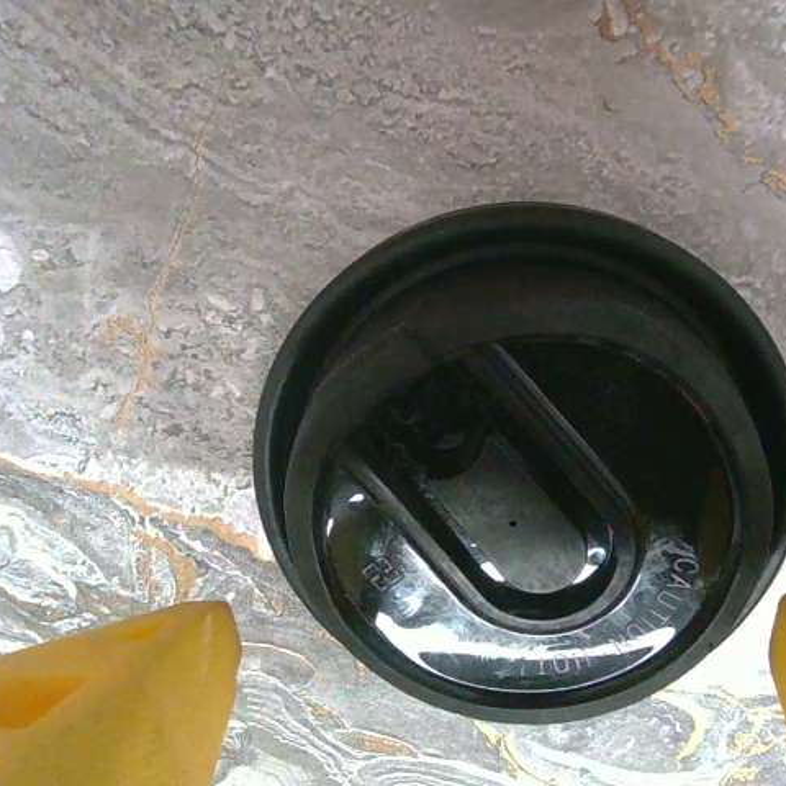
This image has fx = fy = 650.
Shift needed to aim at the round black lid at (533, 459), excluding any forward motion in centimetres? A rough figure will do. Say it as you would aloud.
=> zero centimetres right / two centimetres up
